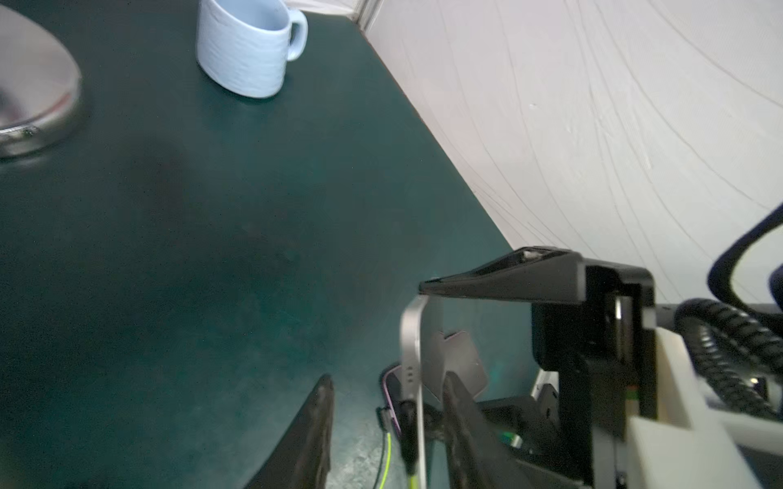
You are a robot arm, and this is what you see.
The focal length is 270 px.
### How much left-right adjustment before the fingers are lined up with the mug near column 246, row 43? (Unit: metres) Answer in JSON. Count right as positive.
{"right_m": -0.156}

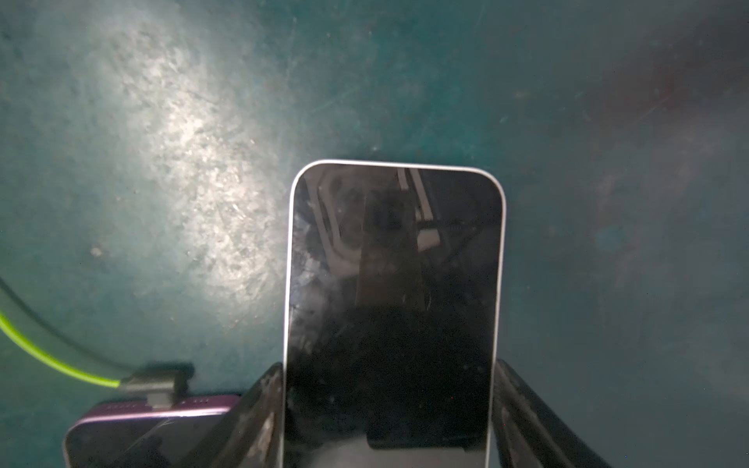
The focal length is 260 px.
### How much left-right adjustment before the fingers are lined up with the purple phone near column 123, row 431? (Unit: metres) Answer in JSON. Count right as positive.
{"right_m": -0.104}

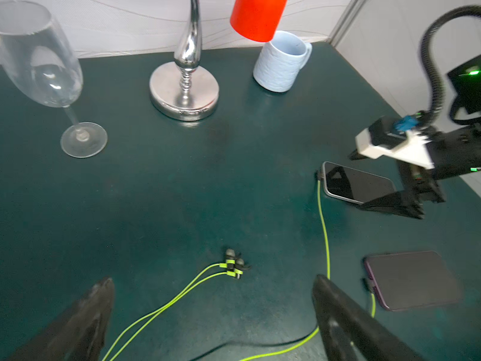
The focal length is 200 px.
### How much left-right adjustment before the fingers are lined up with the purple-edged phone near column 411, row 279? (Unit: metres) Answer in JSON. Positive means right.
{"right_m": 0.318}

